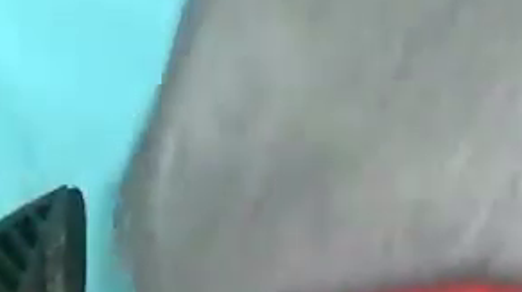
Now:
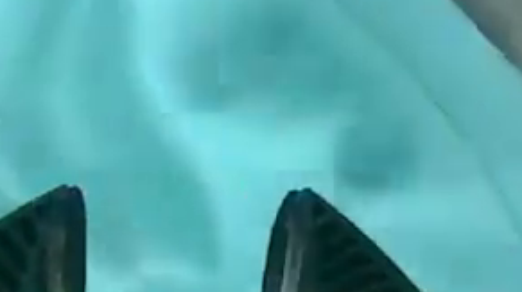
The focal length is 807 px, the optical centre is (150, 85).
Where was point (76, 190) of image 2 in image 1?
on the gripper
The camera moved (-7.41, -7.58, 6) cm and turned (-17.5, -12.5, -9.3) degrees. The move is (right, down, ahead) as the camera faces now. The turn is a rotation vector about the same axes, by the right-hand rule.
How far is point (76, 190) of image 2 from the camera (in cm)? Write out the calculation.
Same point in image 1: it moves with the camera, so can't triangulate
Depth ≈ 13.0 cm
